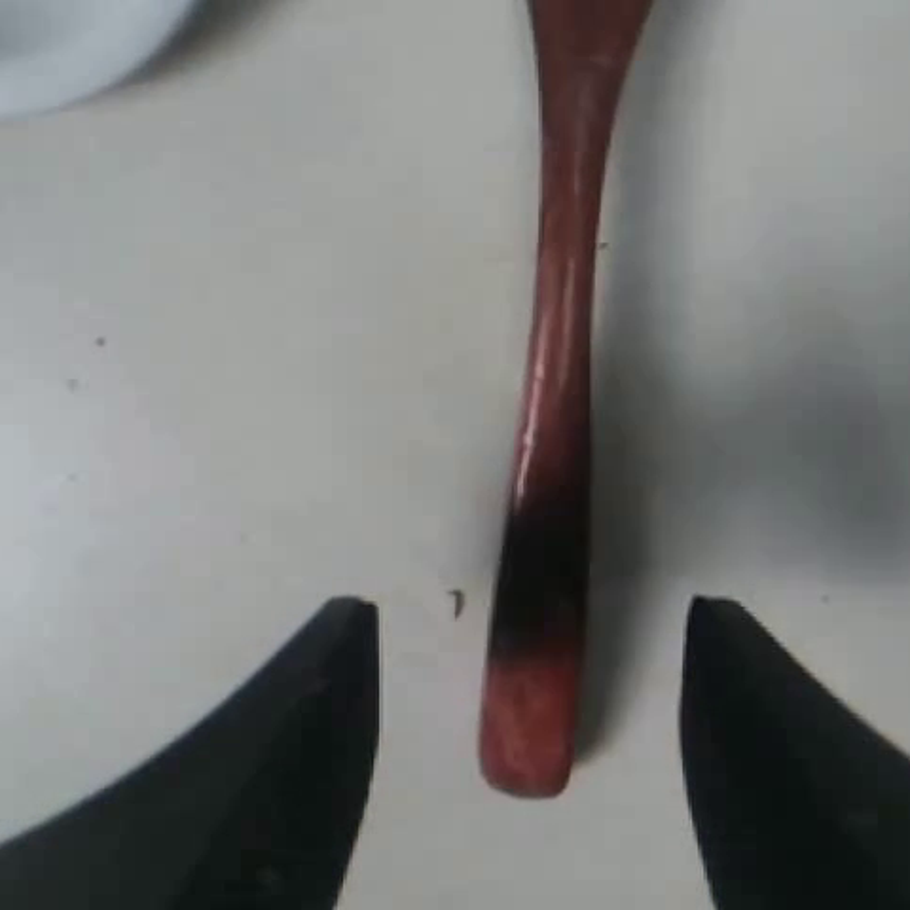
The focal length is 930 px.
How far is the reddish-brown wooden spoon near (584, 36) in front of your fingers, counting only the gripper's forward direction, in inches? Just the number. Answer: 1.2
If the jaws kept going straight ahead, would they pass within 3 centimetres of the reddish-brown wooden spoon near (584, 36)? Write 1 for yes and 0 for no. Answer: 0
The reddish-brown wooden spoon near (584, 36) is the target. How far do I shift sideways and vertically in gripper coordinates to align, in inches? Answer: right 0.3; up 3.0
